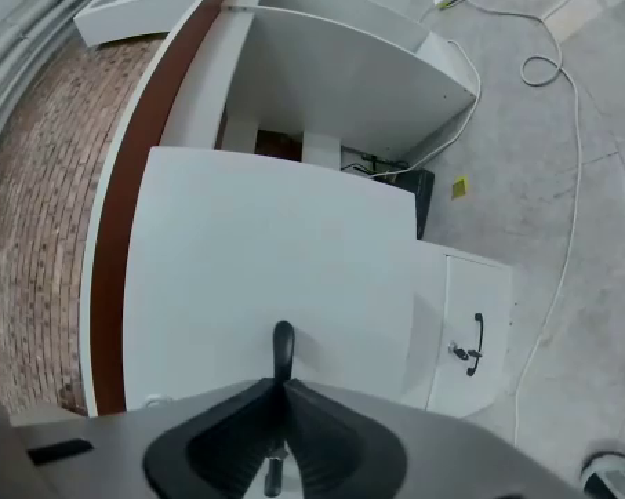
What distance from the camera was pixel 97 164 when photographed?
0.627m

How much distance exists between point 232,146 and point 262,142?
13.4cm

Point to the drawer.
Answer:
[479,331]

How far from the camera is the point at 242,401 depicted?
64 mm

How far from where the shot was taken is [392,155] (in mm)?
822

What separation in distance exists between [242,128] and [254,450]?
0.845 meters

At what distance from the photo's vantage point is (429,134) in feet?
2.212

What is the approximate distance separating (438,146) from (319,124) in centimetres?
42.2

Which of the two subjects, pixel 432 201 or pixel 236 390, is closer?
pixel 236 390

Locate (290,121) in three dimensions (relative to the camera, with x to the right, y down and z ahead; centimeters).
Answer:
(-6.7, -45.9, 70.2)

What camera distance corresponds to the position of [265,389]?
7.9 centimetres

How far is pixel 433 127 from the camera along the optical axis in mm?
639

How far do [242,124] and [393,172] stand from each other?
1.969ft

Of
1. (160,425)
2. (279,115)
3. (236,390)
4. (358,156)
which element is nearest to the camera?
(160,425)

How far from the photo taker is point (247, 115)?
0.662 metres

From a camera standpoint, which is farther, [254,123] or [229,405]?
[254,123]

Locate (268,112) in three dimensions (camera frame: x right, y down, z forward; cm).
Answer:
(-13.6, -47.6, 65.5)

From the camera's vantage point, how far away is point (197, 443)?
0.039m
